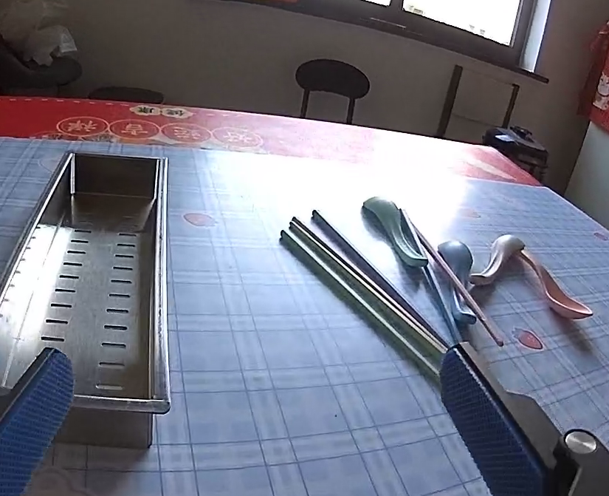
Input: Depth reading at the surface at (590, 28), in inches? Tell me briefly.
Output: The surface at (590, 28) is at a depth of 64.9 inches.
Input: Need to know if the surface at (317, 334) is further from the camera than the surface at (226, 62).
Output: no
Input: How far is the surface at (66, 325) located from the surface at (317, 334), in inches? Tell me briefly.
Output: Taking depth into account, the surface at (66, 325) and the surface at (317, 334) are 6.3 inches apart.
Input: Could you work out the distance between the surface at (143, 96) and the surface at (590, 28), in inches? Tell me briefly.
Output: A string stretched from the surface at (143, 96) to the surface at (590, 28) would measure 77.8 inches.
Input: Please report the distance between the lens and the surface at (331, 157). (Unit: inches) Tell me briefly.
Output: The distance between the lens and the surface at (331, 157) is 24.6 inches.
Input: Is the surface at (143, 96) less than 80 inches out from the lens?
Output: yes
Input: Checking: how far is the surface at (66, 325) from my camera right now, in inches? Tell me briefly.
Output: Along the camera's viewing axis, the surface at (66, 325) is 9.7 inches out.
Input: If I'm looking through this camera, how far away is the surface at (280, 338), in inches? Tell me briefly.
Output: The surface at (280, 338) lies at roughly 11.3 inches from the camera.
